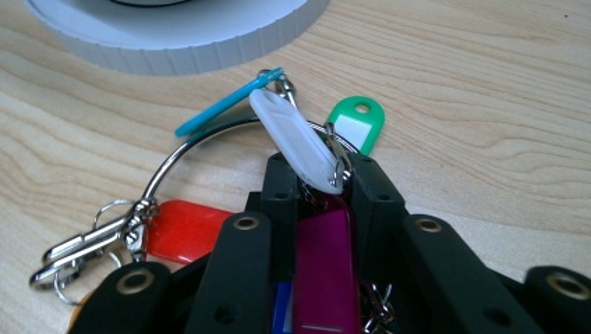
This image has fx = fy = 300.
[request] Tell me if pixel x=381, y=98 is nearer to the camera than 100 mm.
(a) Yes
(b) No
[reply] b
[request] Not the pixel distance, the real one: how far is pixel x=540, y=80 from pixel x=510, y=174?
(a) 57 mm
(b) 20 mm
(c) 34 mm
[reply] a
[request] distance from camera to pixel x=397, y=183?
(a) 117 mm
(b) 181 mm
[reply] a
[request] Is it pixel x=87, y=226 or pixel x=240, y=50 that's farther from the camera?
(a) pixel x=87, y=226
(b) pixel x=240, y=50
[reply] b
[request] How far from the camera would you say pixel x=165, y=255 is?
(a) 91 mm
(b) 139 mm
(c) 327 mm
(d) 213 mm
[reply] a
